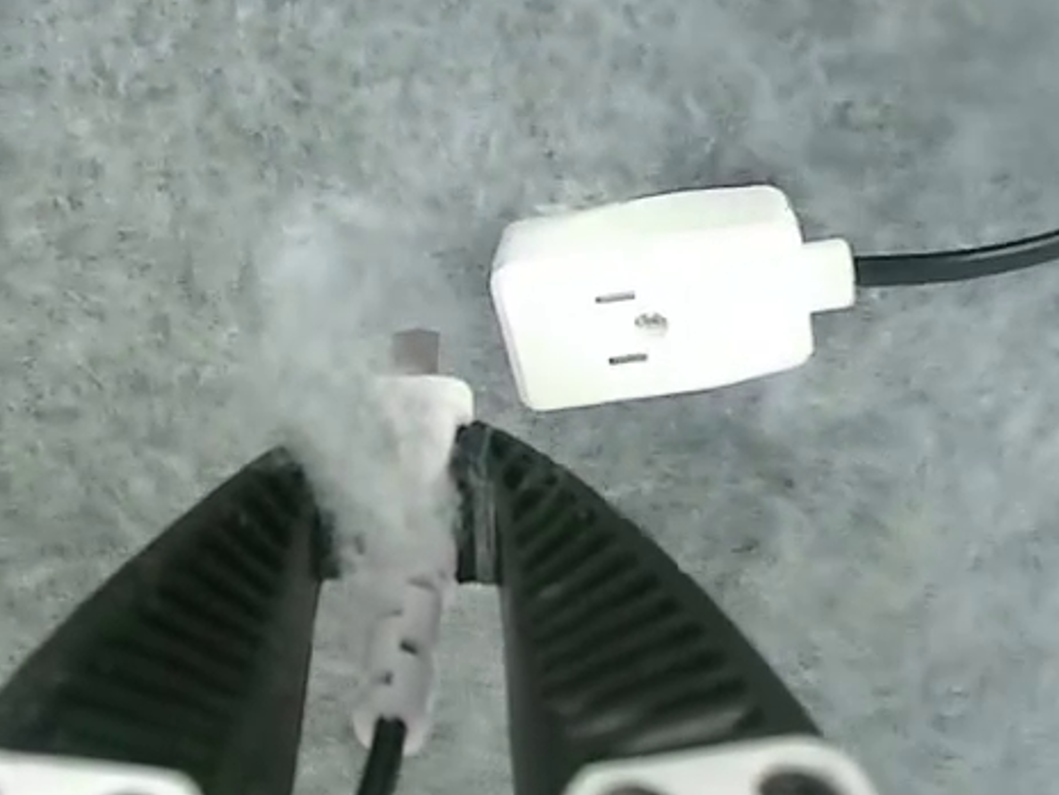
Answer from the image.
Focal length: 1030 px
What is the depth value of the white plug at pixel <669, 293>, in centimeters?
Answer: ~16.5 centimeters.
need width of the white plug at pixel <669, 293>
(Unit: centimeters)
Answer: ~3.3 centimeters.
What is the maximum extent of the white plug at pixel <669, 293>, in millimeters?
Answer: ~58 millimeters.
